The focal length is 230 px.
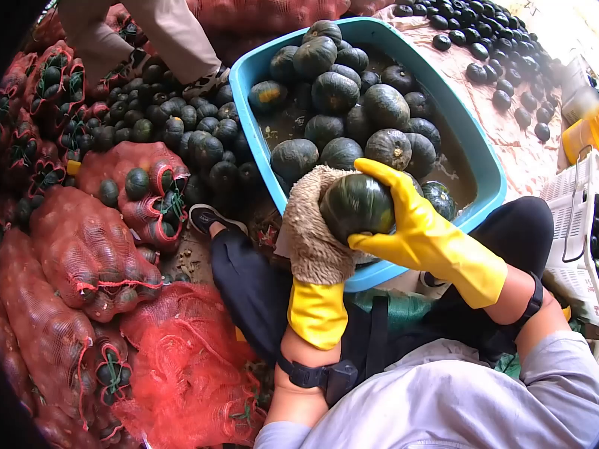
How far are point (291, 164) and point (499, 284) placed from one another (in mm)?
364

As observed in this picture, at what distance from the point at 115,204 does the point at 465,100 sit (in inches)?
52.35

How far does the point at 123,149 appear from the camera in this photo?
2.082ft

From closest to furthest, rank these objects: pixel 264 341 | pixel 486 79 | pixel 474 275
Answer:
pixel 474 275 → pixel 264 341 → pixel 486 79

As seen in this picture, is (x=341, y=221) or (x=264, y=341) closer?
(x=341, y=221)

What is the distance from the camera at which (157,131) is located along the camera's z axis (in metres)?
0.671

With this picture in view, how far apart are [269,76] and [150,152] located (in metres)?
0.473

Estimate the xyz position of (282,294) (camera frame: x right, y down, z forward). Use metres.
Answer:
(-0.026, 0.103, 0.330)

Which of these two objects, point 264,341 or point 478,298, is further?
point 264,341

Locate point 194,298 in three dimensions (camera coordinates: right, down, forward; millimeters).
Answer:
(-363, 252, 700)

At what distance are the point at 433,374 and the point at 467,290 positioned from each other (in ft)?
0.354

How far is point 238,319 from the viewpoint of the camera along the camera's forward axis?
325 millimetres

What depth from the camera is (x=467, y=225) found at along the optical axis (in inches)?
13.02

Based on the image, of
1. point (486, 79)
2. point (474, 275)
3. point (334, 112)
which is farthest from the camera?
point (486, 79)

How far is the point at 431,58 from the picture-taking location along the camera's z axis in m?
0.660

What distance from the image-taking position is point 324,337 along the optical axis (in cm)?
27.4

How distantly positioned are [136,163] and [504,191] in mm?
1009

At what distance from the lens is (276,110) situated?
502 millimetres

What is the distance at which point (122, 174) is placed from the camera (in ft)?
1.953

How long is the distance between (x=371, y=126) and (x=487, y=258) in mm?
284

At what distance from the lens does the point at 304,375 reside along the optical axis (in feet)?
0.854

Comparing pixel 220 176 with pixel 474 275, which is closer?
pixel 474 275

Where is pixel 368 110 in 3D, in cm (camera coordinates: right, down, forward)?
(11.6, -20.0, 35.3)
